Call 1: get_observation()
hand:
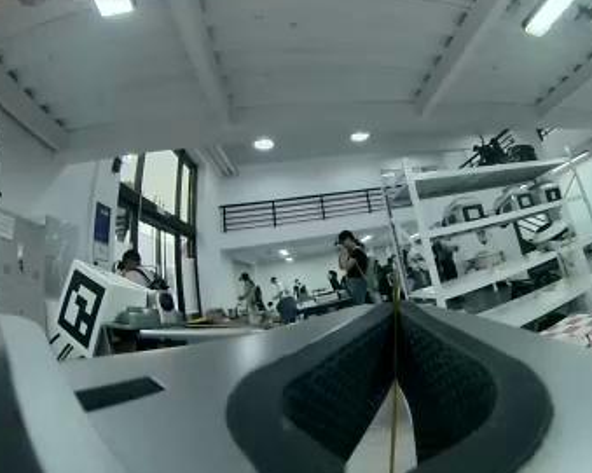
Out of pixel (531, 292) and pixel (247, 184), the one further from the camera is pixel (247, 184).
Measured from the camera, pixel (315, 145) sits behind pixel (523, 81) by 17.7 feet.
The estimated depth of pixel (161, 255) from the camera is 18.3 feet.
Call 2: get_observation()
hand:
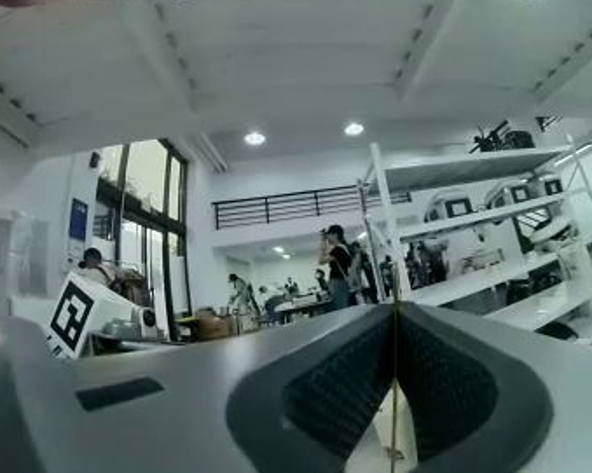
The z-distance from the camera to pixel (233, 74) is 6.6 feet.
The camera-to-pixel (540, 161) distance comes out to 5.4 feet.
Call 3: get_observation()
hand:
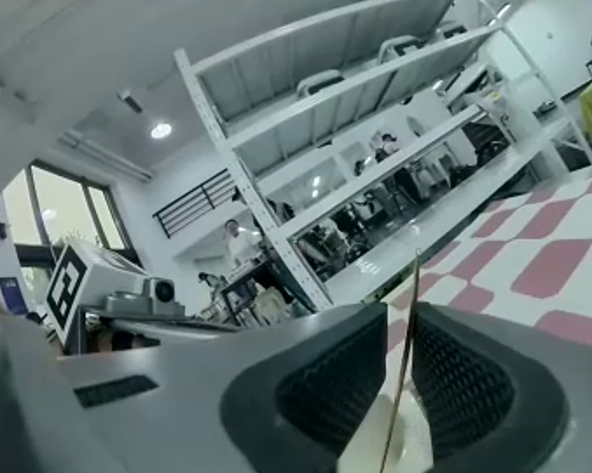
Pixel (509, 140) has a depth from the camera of 5.3 feet.
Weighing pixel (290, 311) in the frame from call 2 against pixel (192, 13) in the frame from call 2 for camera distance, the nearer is pixel (192, 13) in the frame from call 2.
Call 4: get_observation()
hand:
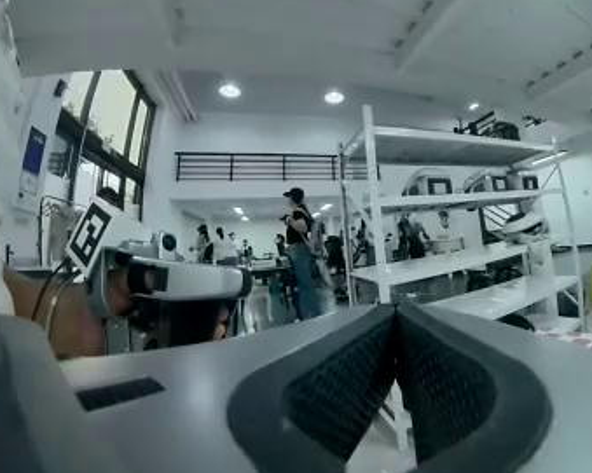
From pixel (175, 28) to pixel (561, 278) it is 12.6 feet.
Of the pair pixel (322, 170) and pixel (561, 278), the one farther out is pixel (322, 170).
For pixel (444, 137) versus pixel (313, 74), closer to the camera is pixel (444, 137).
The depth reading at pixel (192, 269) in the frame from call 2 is 23.2 feet.
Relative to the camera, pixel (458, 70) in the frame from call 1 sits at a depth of 5.2 feet.
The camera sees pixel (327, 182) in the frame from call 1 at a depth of 27.3 feet.
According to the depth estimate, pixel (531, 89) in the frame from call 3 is 10.7 feet from the camera.
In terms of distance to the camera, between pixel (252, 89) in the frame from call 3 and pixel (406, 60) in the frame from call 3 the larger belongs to pixel (252, 89) in the frame from call 3.
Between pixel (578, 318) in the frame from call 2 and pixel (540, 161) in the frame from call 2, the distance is 5.5 feet.
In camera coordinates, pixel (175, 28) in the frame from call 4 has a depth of 5.6 feet.
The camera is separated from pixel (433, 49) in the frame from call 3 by 3.5 feet.
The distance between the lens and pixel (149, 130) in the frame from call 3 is 19.9 feet.
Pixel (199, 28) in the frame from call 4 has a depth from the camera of 6.0 feet.
